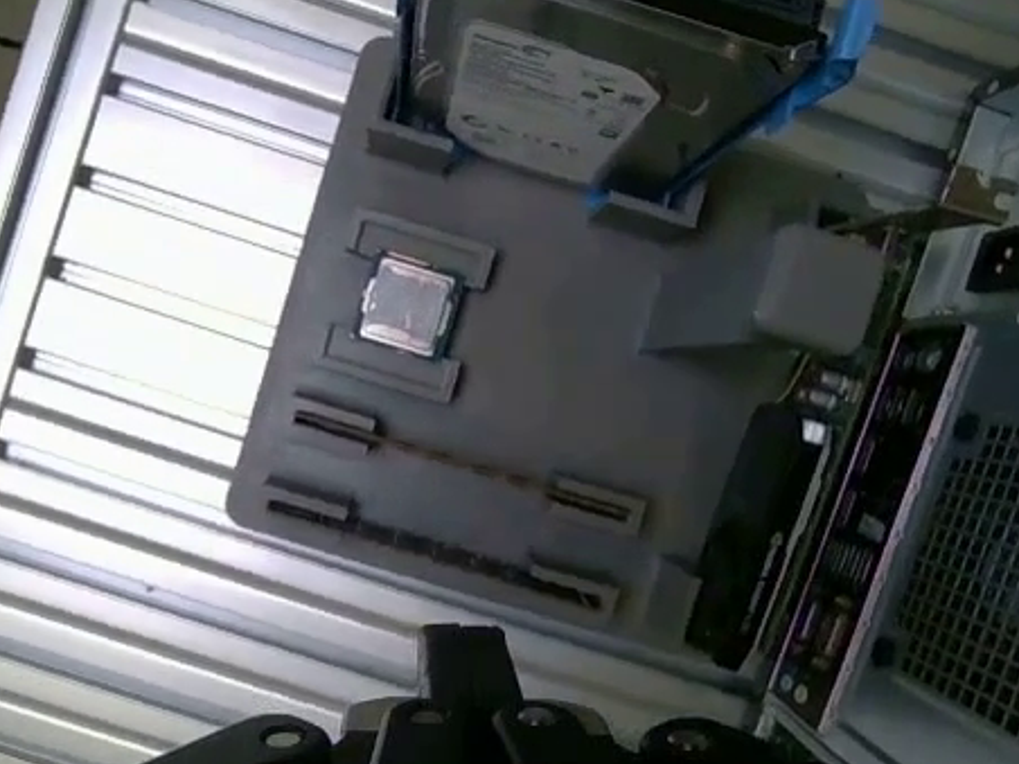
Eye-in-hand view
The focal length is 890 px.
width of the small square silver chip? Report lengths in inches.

1.4 in

